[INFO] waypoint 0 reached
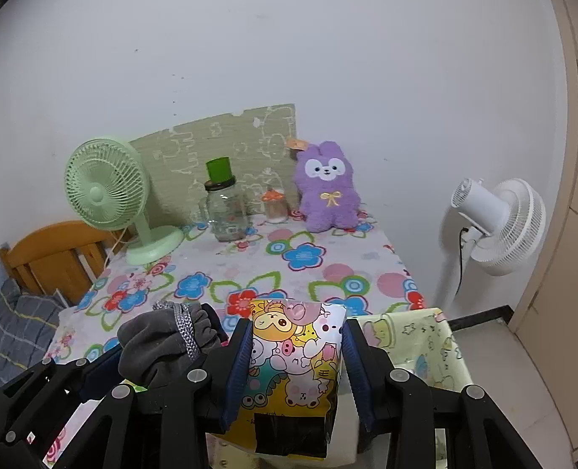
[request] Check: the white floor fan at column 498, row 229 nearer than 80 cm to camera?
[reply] yes
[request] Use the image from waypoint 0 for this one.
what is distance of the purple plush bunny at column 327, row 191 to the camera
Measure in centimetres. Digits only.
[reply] 55.3
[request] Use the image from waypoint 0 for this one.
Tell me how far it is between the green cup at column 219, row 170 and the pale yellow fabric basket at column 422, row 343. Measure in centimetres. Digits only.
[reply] 47.8
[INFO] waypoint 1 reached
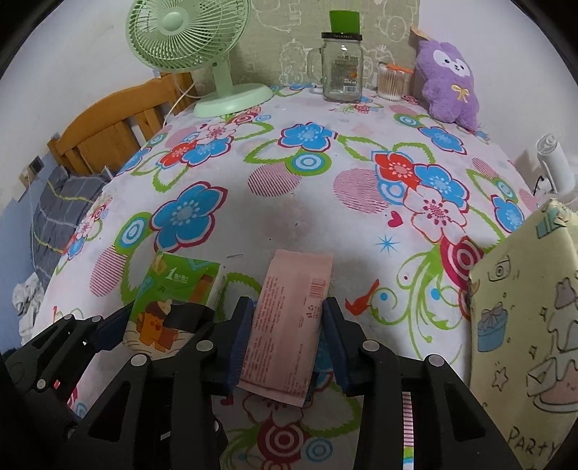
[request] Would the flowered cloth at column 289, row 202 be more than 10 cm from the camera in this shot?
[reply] yes
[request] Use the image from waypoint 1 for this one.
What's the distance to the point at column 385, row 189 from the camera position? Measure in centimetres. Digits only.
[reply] 19.2
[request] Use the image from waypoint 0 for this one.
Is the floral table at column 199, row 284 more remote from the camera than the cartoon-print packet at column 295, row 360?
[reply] yes
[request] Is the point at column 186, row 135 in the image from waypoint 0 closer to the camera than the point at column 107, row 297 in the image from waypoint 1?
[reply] no
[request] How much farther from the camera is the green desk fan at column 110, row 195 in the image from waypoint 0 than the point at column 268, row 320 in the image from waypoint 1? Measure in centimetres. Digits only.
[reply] 31.6
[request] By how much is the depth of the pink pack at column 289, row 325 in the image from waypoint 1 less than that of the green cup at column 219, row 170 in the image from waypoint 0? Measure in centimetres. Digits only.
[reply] 40.8
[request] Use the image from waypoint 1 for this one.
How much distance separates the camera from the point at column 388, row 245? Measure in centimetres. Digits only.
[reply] 15.8
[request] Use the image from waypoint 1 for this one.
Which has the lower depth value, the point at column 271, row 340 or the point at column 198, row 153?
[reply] point at column 271, row 340
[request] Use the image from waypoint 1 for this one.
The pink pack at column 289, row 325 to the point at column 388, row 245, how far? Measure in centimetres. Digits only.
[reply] 9.9
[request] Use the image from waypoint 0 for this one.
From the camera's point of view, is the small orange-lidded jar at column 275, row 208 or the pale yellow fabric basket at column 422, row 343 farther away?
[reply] small orange-lidded jar
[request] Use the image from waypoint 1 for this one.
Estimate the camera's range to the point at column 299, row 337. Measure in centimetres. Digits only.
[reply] 10.9
